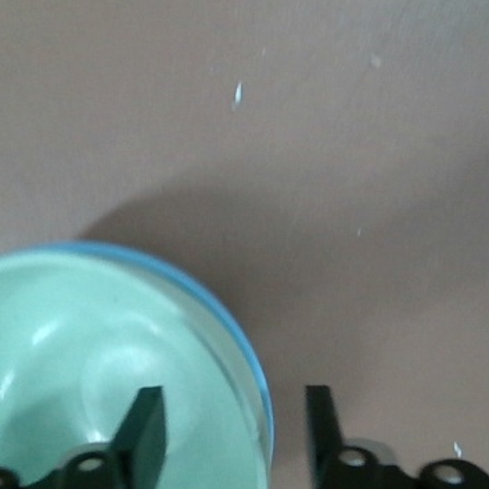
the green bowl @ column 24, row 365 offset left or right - 84 millimeters to the left
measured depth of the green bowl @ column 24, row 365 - 208 millimeters
